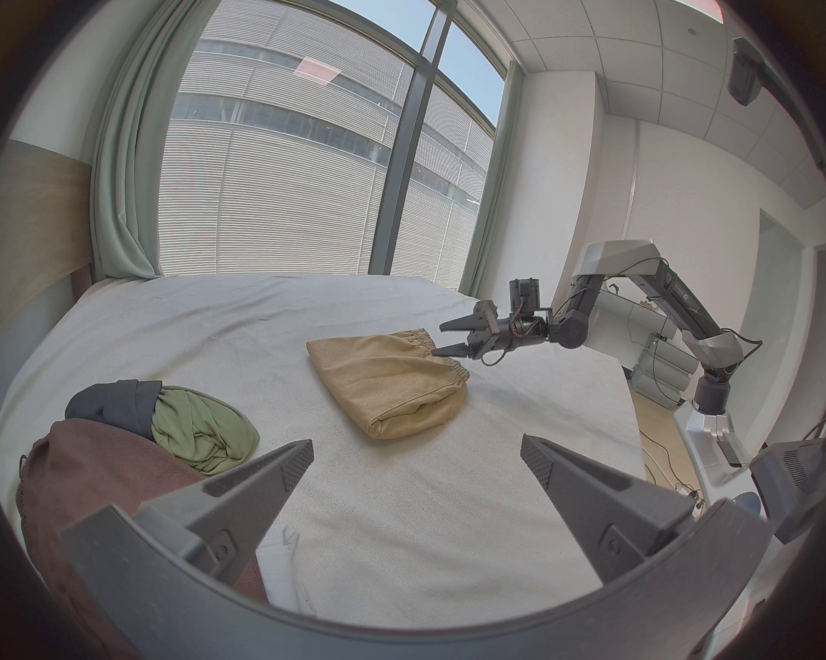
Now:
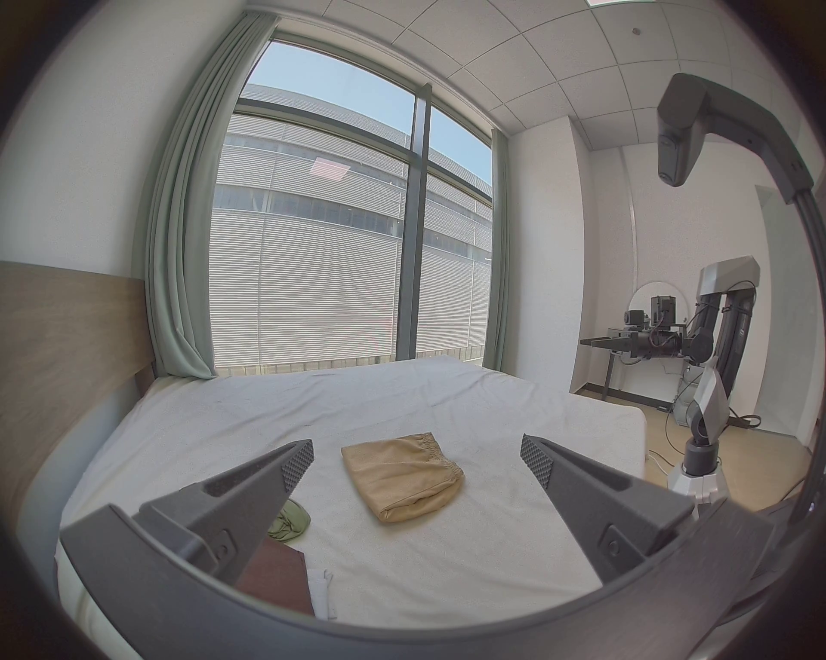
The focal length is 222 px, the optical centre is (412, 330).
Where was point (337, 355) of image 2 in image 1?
[302, 262]
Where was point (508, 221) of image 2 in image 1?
[508, 155]
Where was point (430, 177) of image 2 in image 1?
[436, 89]
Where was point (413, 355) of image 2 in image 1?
[388, 272]
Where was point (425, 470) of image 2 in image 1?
[423, 370]
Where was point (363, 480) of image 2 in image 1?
[340, 380]
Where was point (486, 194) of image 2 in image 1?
[491, 124]
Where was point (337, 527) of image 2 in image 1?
hidden
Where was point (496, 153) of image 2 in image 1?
[510, 86]
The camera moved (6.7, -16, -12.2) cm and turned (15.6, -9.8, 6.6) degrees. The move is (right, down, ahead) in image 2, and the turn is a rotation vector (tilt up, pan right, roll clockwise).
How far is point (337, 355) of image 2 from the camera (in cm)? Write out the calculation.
In image 1: (302, 262)
Lens distortion: too large to triangulate
Depth ≈ 146.4 cm
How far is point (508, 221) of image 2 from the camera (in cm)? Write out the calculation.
In image 1: (508, 155)
Lens distortion: too large to triangulate
Depth ≈ 203.4 cm
